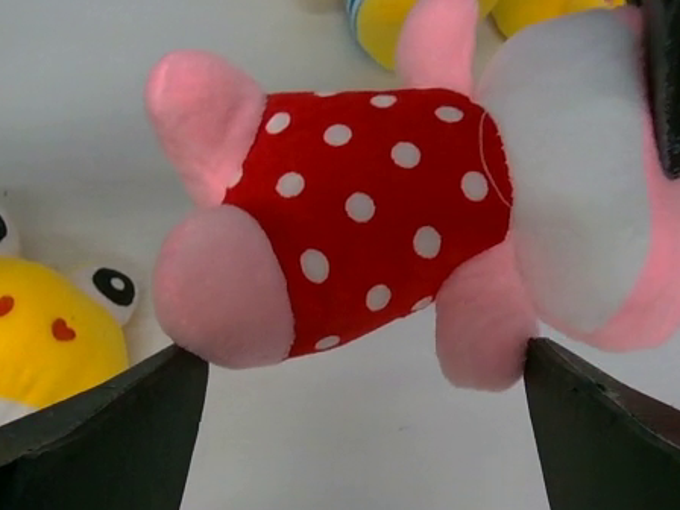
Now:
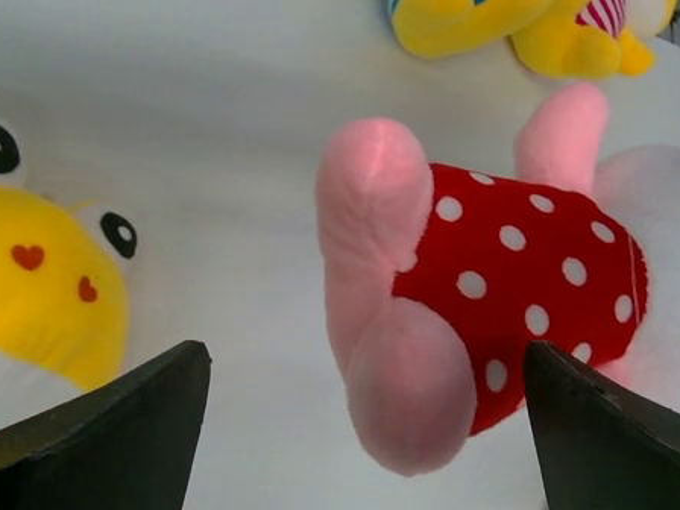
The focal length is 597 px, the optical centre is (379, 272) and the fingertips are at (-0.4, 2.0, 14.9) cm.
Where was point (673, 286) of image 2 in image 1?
[533, 153]
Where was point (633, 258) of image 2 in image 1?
[482, 133]
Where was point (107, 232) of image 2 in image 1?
[98, 285]
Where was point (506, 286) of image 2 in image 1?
[325, 179]
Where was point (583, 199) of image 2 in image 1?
[445, 93]
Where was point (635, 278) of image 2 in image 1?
[484, 152]
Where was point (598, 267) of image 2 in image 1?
[437, 147]
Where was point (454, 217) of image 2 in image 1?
[280, 129]
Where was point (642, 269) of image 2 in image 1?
[498, 143]
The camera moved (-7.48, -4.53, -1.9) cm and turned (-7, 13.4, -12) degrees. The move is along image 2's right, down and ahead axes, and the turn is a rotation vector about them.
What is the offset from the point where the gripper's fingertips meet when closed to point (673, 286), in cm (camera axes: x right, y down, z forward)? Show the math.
Same point in image 1: (533, 153)
Lens distortion: small
With the camera's turn undone = (533, 153) rotated by (7, -13.4, 12) degrees = (422, 101)
Parallax in x = 422 - 673 = -251 px
Pixels from centre = 422 - 379 = 43 px
Depth = (focal length * move right - pixels from centre * move ahead) / parallax = (597 * (-7.48) - 43 * (-1.9)) / (-251) = (-4465.56 - (-81.7)) / (-251) = -4383.86 / (-251) = 17.5 cm
Right of the camera = (x - centre x) * depth / focal length = (673 - 379) * 17.5 / 597 = 8.6 cm
Down from the camera = (y - centre y) * depth / focal length = (286 - 272) * 17.5 / 597 = 0.4 cm
Offset = (right, down, depth) - fingertips = (8.6, 0.4, 17.5) - (-0.4, 2.0, 14.9) = (9.0, -1.6, 2.6) cm
Would the fingertips close on that exact spot? no
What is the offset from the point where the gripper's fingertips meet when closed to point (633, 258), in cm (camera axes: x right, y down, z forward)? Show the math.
Same point in image 1: (482, 133)
Lens distortion: small
With the camera's turn undone = (482, 133) rotated by (7, -13.4, 12) degrees = (378, 68)
Parallax in x = 378 - 633 = -255 px
Pixels from centre = 378 - 379 = -1 px
Depth = (focal length * move right - pixels from centre * move ahead) / parallax = (597 * (-7.48) - (-1) * (-1.9)) / (-255) = (-4465.56 - 1.9) / (-255) = -4467.46 / (-255) = 17.5 cm
Right of the camera = (x - centre x) * depth / focal length = (633 - 379) * 17.5 / 597 = 7.4 cm
Down from the camera = (y - centre y) * depth / focal length = (258 - 272) * 17.5 / 597 = -0.4 cm
Offset = (right, down, depth) - fingertips = (7.4, -0.4, 17.5) - (-0.4, 2.0, 14.9) = (7.8, -2.4, 2.6) cm
Would the fingertips close on that exact spot? no
